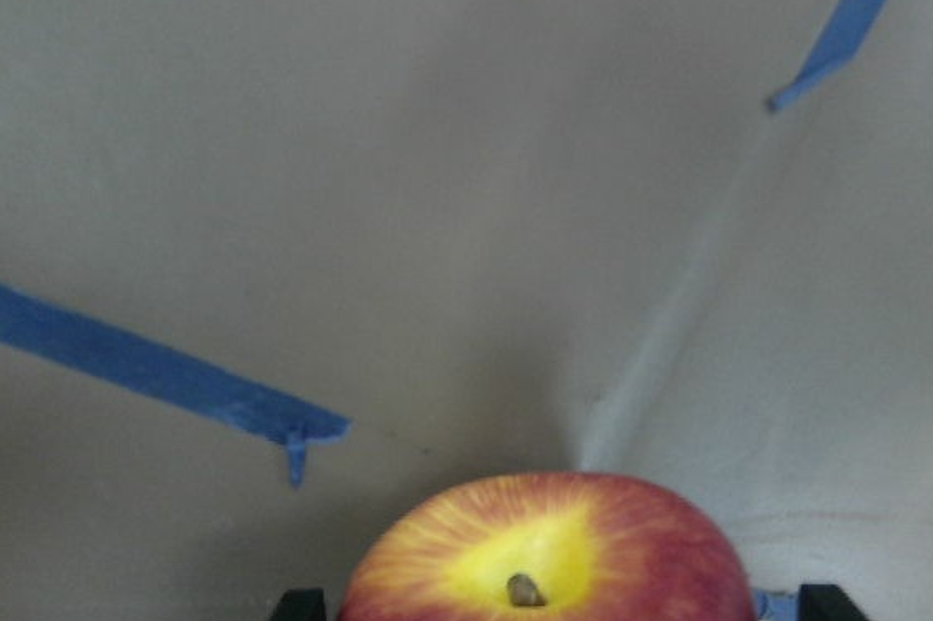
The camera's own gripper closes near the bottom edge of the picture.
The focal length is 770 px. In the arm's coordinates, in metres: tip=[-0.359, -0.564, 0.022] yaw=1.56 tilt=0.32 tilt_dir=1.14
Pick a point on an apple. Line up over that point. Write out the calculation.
Apple: at (552, 616)
Where the gripper would land: (531, 564)
Error right in the image ~ -0.013 m (measured in the arm's xy plane; from this camera angle, the point appears right of the landing spot)
Error up in the image ~ 0.020 m (measured in the arm's xy plane; from this camera angle, the point appears below the landing spot)
Image right, in the arm's axes = (cos(yaw), sin(yaw)) = (cos(1.56), sin(1.56)) = (0.011, 1.000)
Image up, in the arm's axes = (-sin(yaw), cos(yaw)) = (-1.000, 0.011)
Move = error right * image right + error up * image up = -0.013 * (0.011, 1.000) + 0.020 * (-1.000, 0.011) = (-0.020, -0.013) m
Goal = tip + move = (-0.359, -0.564) + (-0.020, -0.013) = (-0.379, -0.577) m
Distance to move = sqrt((-0.020)**2 + (-0.013)**2) = 0.024 m
Lined up to begin with (within 0.02 m)? 0.024 >= 0.02, so no
